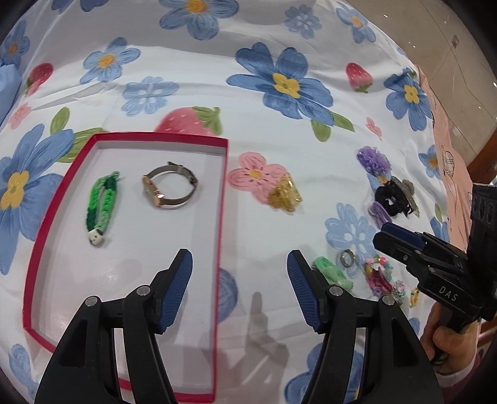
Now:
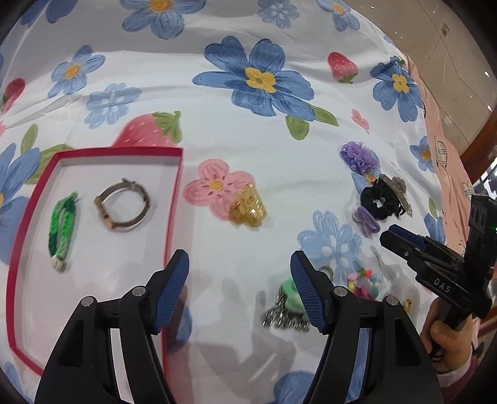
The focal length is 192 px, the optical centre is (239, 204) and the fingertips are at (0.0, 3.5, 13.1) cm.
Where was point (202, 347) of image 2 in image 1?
[245, 318]
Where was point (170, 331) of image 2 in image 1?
[218, 300]
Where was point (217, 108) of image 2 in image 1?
[251, 108]
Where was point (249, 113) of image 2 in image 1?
[279, 115]
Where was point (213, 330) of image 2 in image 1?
[255, 302]
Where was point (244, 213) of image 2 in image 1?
[284, 197]
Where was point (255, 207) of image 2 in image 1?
[292, 193]
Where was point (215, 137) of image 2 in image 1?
[252, 133]
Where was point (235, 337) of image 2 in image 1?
[274, 309]
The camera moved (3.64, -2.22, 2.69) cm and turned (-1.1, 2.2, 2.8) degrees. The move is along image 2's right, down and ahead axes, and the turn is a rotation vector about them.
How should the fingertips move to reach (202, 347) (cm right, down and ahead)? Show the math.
Same point in image 1: (245, 318)
Lens distortion: too large to triangulate
Depth by eye ≈ 12.7 cm
Right of the camera ≈ -3.1 cm
Down from the camera ≈ 12.1 cm
From the fingertips = (right, down, depth) − fingertips = (-3.1, 12.1, 12.7) − (0.0, 3.5, 13.1) = (-3.1, 8.6, -0.4) cm
Is that point where the fingertips would close? no
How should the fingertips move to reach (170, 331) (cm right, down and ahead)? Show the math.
Same point in image 1: (218, 300)
Lens distortion: too large to triangulate
Depth by eye ≈ 12.9 cm
Right of the camera ≈ -5.9 cm
Down from the camera ≈ 10.8 cm
From the fingertips = (right, down, depth) − fingertips = (-5.9, 10.8, 12.9) − (0.0, 3.5, 13.1) = (-5.9, 7.3, -0.2) cm
Is that point where the fingertips would close? no
